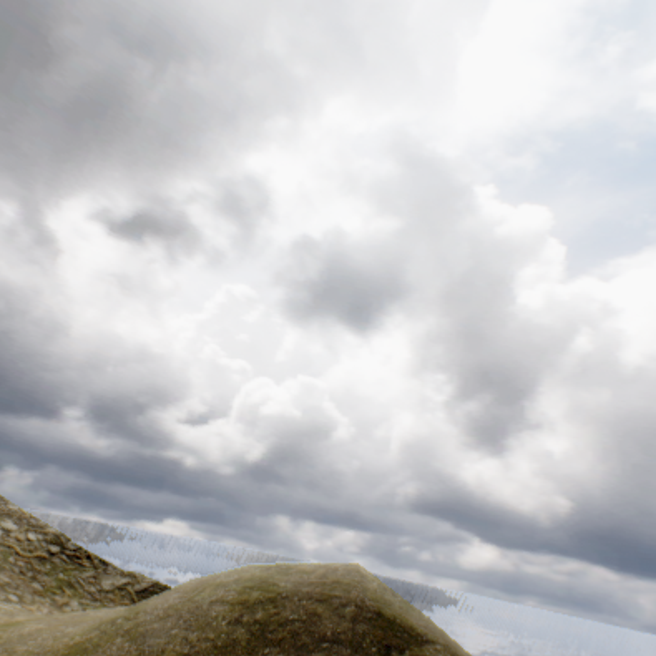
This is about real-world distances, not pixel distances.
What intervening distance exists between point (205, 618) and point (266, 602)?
1.37 m

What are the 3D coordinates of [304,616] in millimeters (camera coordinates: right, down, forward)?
(-574, 6011, 10902)

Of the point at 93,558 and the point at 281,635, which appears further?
the point at 93,558

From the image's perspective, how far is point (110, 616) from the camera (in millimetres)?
11609

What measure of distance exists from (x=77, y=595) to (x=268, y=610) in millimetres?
25420

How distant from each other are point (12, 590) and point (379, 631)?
83.2 feet

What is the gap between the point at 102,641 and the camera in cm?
1000

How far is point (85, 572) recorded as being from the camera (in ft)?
105

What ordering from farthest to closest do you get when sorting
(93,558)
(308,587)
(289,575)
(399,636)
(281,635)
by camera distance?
1. (93,558)
2. (289,575)
3. (308,587)
4. (399,636)
5. (281,635)

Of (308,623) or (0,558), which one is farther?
(0,558)

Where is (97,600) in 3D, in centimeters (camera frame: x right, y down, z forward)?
(-1414, 1662, 3020)

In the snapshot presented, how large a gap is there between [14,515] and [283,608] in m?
31.5

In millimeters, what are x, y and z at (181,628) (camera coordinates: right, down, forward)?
(-3041, 6159, 10382)

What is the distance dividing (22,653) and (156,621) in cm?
264

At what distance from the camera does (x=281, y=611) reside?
11.0 meters

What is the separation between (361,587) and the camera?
12.6 m

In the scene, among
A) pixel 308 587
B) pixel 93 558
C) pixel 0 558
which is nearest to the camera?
pixel 308 587

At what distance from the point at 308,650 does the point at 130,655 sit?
3389 millimetres

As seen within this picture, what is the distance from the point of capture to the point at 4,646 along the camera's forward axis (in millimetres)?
9960

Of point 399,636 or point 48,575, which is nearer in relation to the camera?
point 399,636

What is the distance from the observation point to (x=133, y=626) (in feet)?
34.6

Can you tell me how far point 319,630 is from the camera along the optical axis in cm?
1056

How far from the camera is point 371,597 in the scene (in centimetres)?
1237
